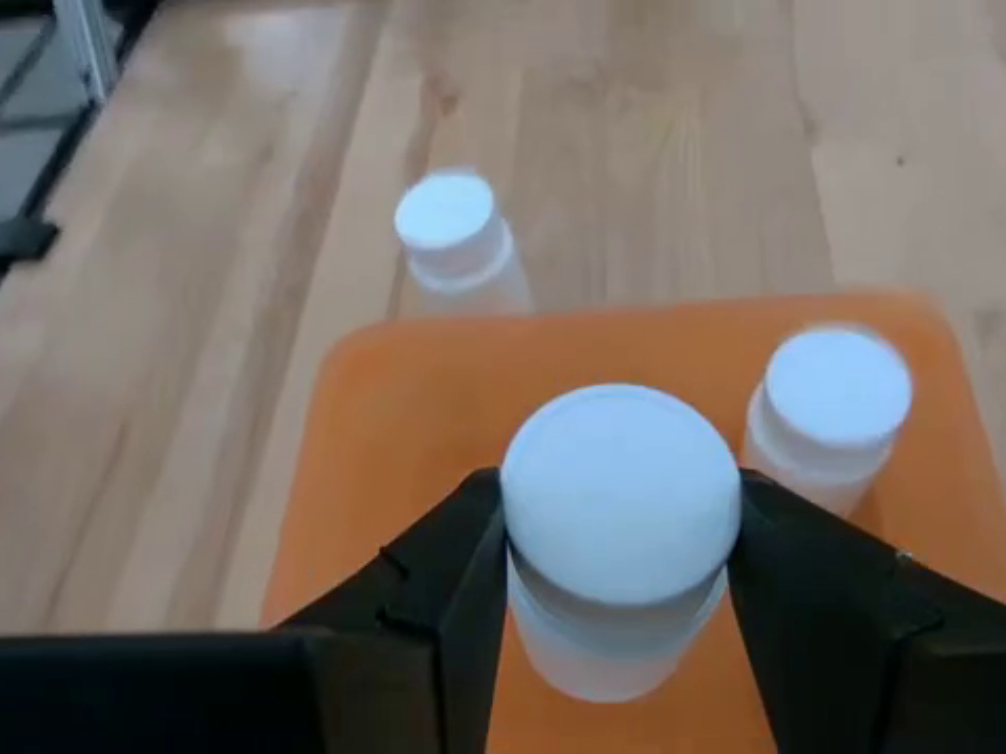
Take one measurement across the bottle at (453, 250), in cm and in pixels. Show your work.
Physical span ≈ 3.7 cm
Edge pixels: (410, 265), (509, 232)
Span in the image = √((509 − 410)² + (265 − 232)²) = 104 px
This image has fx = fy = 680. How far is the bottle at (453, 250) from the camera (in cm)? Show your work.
Depth = focal length × physical span / span in the image = 680 × 3.7 / 104 = 24.2 cm
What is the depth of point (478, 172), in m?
0.344
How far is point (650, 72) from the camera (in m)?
0.360
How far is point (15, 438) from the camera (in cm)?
30.9
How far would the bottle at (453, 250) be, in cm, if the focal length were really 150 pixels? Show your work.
Depth = focal length × physical span / span in the image = 150 × 3.7 / 104 = 5.3 cm
